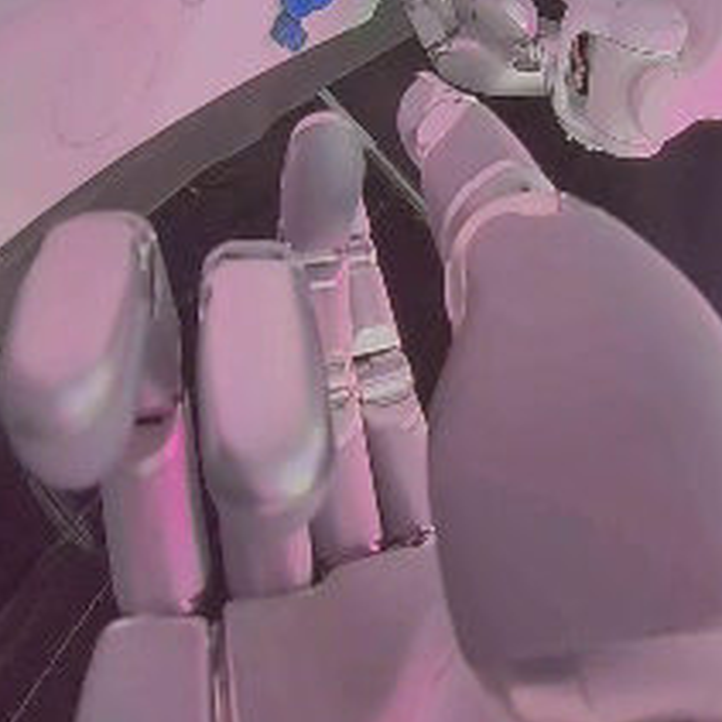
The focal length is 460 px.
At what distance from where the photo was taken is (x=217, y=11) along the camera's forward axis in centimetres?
23.3

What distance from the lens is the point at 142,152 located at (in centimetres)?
27.0

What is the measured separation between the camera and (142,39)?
19.8 centimetres

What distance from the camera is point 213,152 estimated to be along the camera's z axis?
14.17 inches

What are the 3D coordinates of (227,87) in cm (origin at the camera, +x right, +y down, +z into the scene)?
(-10.1, -15.1, 30.2)

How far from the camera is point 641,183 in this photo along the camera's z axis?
95.3 centimetres

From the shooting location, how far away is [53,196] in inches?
8.58

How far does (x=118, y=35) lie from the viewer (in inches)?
7.18

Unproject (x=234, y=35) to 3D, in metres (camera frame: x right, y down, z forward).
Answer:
(-0.089, -0.162, 0.265)

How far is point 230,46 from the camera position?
0.885 feet

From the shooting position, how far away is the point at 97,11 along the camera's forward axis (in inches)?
6.38
